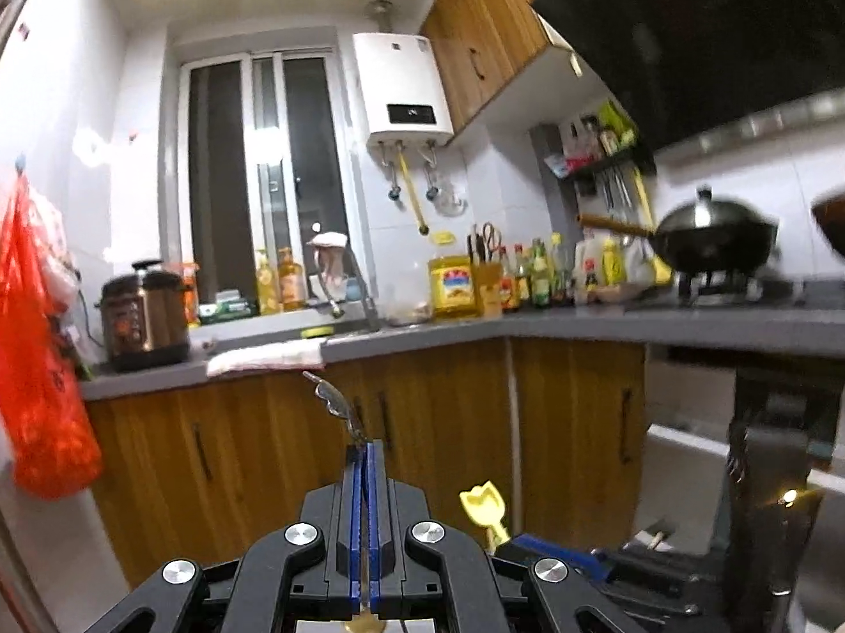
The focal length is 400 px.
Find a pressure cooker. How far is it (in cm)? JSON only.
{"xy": [146, 315], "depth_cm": 92.9}
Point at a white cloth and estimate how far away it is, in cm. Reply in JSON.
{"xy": [267, 356], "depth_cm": 88.2}
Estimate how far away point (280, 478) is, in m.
0.94
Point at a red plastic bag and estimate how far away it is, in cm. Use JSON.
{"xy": [40, 379], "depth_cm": 56.1}
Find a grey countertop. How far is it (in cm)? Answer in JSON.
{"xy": [430, 334], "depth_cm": 96.0}
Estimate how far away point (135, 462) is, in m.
0.86
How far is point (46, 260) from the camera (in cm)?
60.4
